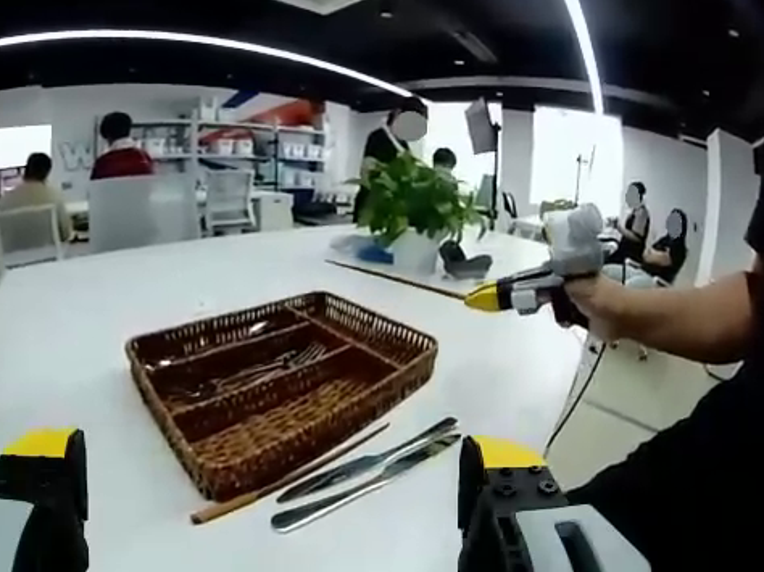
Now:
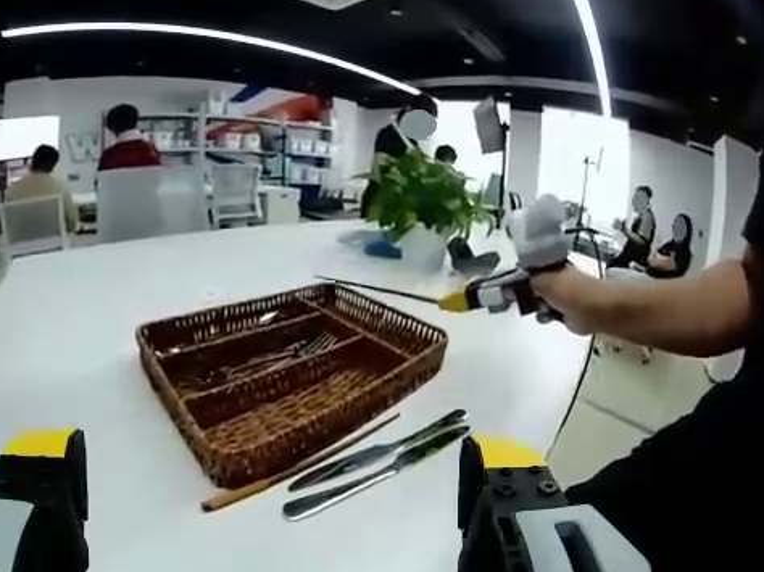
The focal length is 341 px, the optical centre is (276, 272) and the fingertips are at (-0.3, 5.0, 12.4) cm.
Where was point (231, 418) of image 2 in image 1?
[220, 430]
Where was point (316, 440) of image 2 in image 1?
[304, 452]
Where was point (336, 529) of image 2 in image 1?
[326, 538]
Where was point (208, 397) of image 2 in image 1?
[196, 410]
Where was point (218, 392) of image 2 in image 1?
[206, 405]
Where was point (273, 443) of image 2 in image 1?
[260, 457]
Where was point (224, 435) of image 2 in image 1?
[214, 448]
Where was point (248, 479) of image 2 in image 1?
[237, 491]
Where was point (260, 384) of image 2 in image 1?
[248, 396]
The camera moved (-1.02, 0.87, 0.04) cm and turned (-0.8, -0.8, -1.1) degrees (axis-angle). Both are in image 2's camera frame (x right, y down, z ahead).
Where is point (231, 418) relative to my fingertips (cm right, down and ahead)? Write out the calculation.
In image 1: (220, 430)
Lens distortion: small
With the camera's turn undone = (220, 430) rotated by (0.8, 0.8, 1.1) degrees = (222, 423)
Disparity in x = 222 - 231 = -9 px, too small to triangulate
Depth by eye ≈ 33.1 cm
Right of the camera ≈ -4.8 cm
Down from the camera ≈ 15.2 cm
Offset = (right, down, depth) - fingertips = (-4.8, 15.2, 33.1) - (-0.3, 5.0, 12.4) = (-4.5, 10.2, 20.7) cm
Is that point where the fingertips would close? no
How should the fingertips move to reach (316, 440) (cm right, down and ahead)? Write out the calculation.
In image 1: (304, 452)
Lens distortion: too large to triangulate
Depth by eye ≈ 28.8 cm
Right of the camera ≈ 3.7 cm
Down from the camera ≈ 15.6 cm
Offset = (right, down, depth) - fingertips = (3.7, 15.6, 28.8) - (-0.3, 5.0, 12.4) = (4.0, 10.6, 16.4) cm
Is that point where the fingertips would close? no
